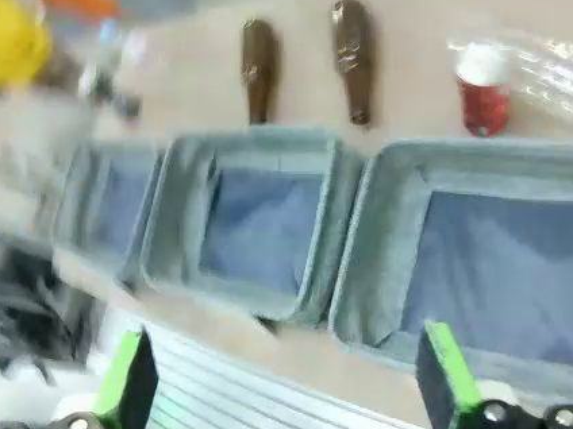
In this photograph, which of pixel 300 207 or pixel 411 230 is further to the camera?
pixel 300 207

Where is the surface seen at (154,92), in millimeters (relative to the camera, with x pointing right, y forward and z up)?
(-269, 957, 250)

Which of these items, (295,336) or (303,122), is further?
(303,122)

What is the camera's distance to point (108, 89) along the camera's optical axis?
0.915m

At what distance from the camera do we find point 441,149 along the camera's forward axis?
1.546 ft

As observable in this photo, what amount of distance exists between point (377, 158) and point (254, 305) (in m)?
0.217

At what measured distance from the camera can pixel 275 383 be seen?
2.488 feet

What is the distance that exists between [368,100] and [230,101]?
28.2cm

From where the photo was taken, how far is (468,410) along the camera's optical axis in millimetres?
108

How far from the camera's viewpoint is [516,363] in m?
0.422

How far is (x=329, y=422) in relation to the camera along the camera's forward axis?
2.240 ft

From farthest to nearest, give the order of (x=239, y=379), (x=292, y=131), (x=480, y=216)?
(x=239, y=379), (x=292, y=131), (x=480, y=216)

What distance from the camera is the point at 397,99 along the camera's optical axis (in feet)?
1.996

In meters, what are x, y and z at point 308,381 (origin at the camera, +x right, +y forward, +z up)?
(0.028, 0.574, -0.203)

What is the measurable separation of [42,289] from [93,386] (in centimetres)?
157.7

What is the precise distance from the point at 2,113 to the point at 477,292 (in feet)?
7.250

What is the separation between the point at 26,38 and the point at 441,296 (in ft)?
7.528

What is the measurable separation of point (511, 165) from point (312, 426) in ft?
1.579

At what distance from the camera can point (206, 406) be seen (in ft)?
2.743

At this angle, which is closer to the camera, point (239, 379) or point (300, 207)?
point (300, 207)

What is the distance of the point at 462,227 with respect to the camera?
1.645ft

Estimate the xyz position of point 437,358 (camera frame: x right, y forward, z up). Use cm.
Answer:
(4.3, 13.2, -4.1)

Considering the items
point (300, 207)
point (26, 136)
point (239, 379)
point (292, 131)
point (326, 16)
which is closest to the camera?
point (292, 131)
